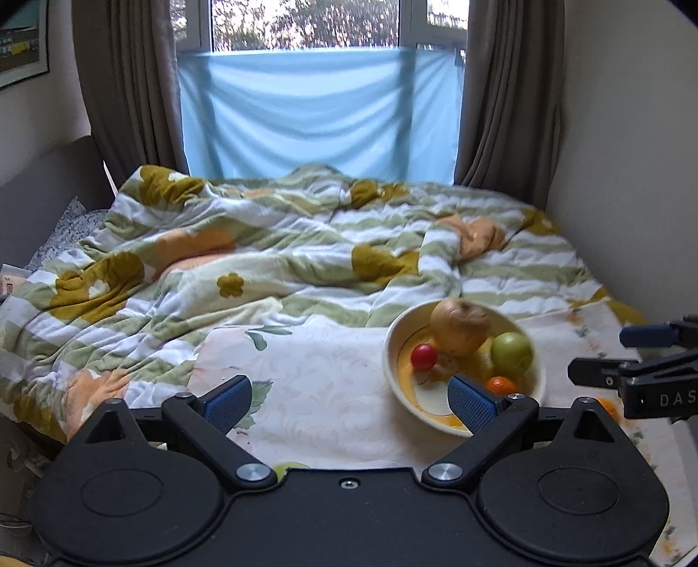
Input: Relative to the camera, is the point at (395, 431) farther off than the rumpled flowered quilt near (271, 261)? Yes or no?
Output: no
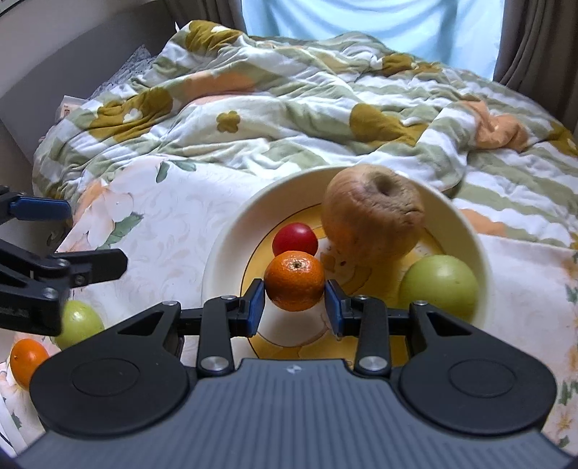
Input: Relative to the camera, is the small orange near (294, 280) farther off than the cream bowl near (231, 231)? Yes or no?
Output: no
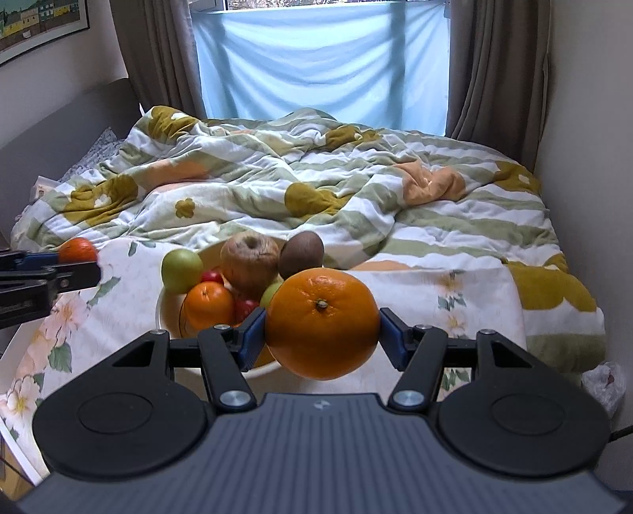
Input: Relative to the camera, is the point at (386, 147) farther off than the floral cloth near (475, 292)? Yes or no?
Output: yes
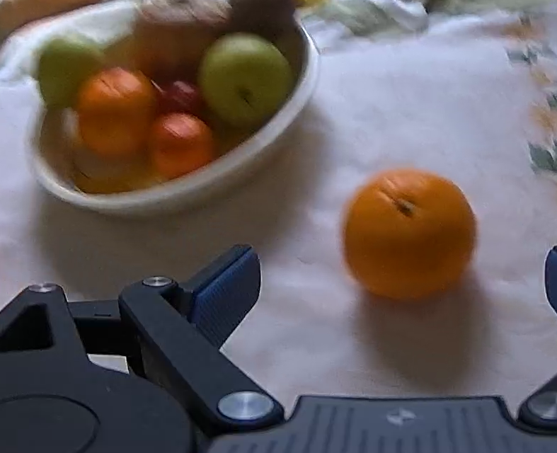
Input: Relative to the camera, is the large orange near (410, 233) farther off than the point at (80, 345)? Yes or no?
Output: yes
